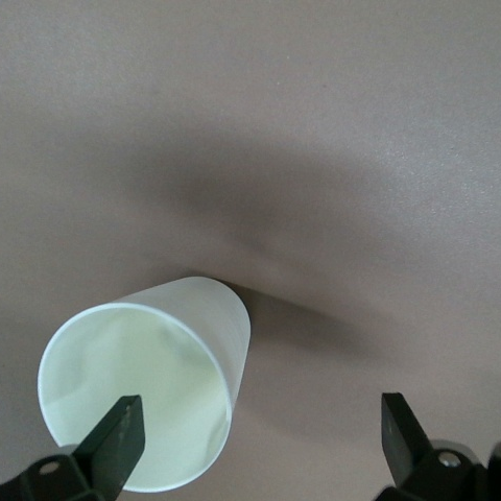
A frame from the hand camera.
Question: Estimate how much forward motion is left before the fingertips draw even with the cup at [151, 397]. In cm, please. Just the number.
Answer: 2.9

Question: Would the tool's pointing direction hit within 3 cm of the cup at [151, 397]? Write 1 for yes and 0 for no.
Answer: 0

